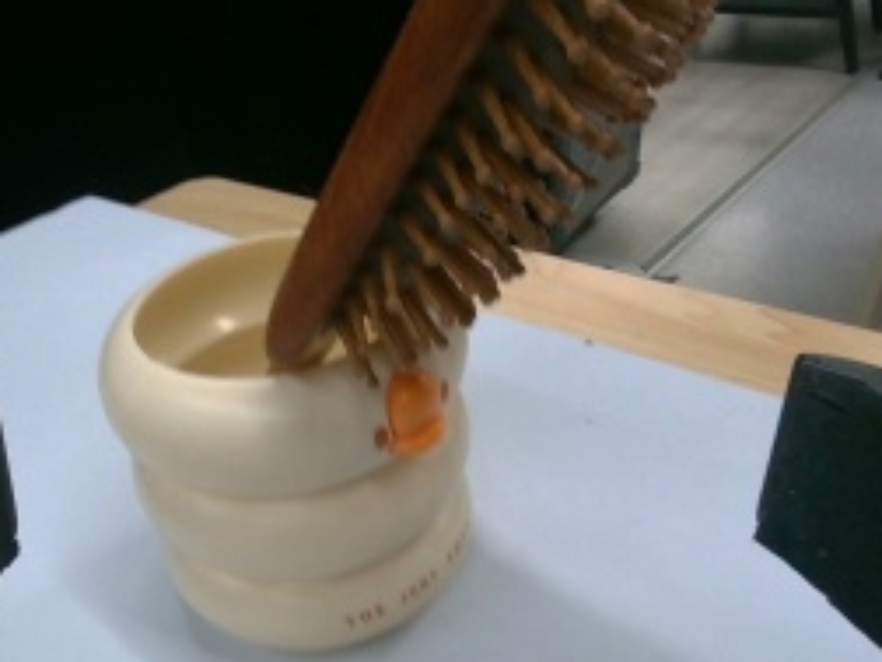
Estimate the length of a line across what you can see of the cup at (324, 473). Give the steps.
True size ≈ 12.8 cm
Opposite edges: (234, 241), (387, 633)
Apparent size = √((387 - 234)² + (633 - 241)²) = 421 px
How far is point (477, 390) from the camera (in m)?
0.33
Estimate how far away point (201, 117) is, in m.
1.37
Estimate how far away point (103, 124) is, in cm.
124.7
